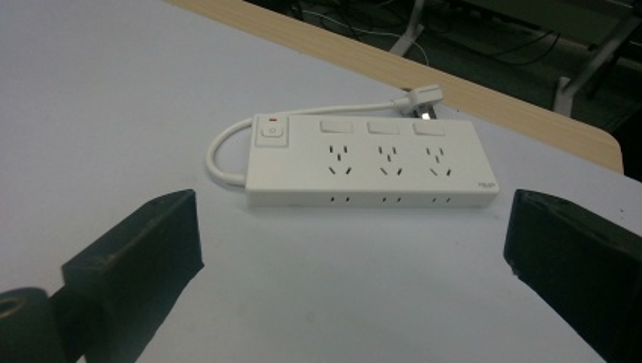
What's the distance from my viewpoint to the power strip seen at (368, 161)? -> 28.4 centimetres.
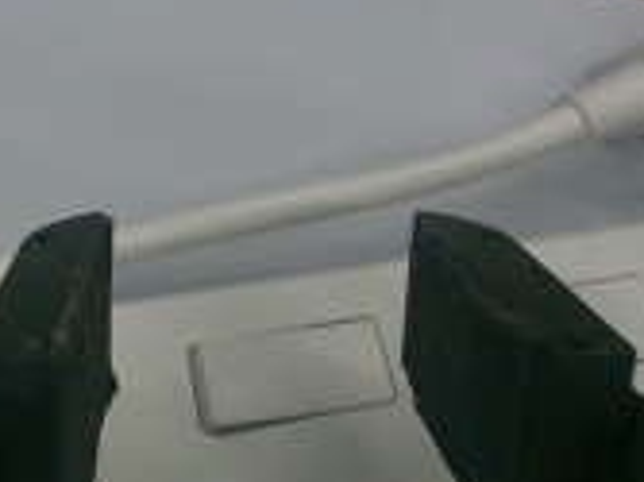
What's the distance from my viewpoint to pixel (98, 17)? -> 18.5 centimetres.
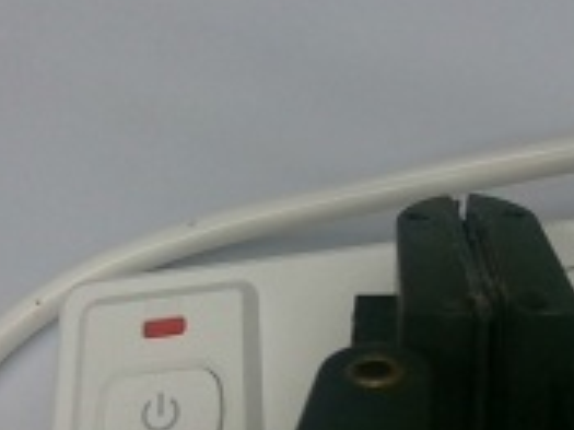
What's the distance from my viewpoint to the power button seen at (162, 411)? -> 11.3 centimetres.
